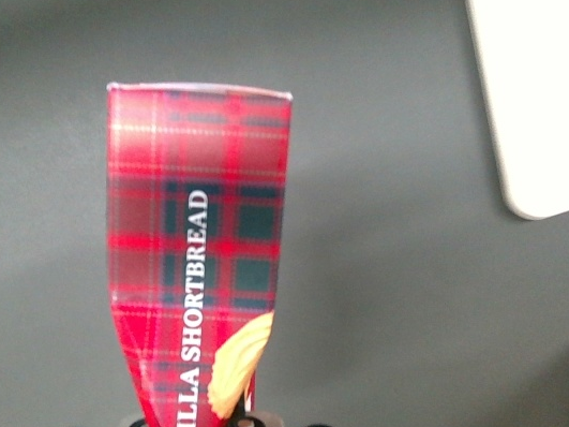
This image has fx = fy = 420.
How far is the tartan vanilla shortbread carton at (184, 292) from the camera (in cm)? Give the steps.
Real size ≈ 3.8 cm
Opposite edges: (109, 291), (274, 295)
Apparent size = √((274 - 109)² + (295 - 291)²) = 165 px
Depth = focal length × real size / apparent size = 420 × 3.8 / 165 = 9.7 cm
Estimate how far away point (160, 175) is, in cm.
9.0
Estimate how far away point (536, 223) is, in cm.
42.0
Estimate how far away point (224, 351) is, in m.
0.097
